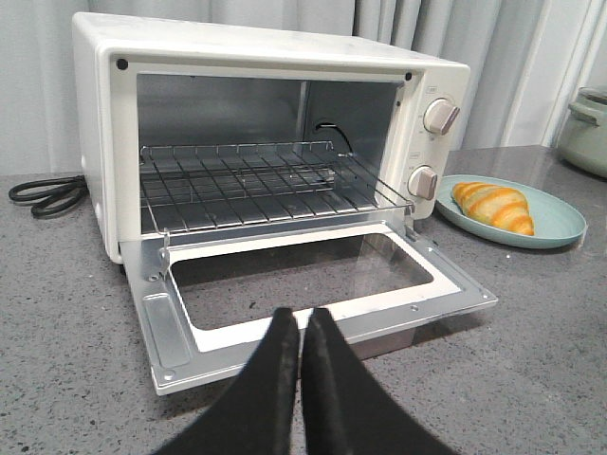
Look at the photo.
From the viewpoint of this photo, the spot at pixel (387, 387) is 346 mm away.
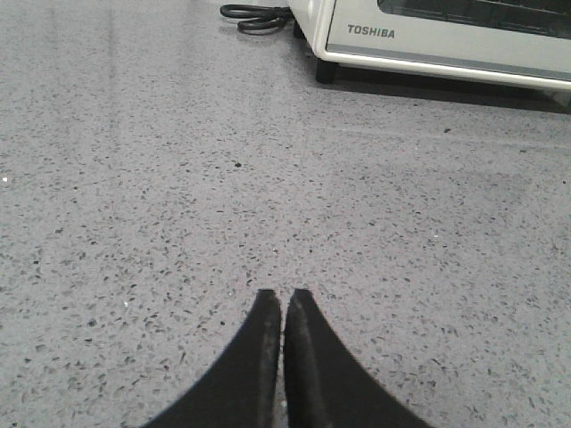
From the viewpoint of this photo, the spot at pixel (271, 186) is 251 mm away.
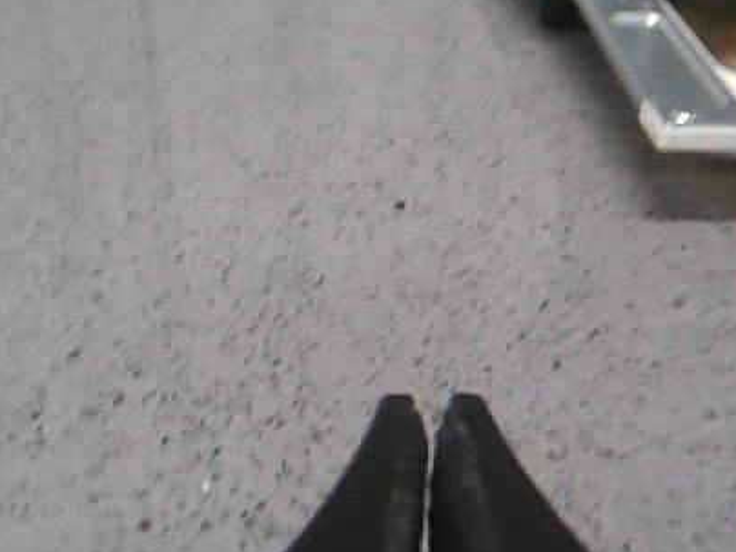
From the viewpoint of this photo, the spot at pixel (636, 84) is 266 mm away.
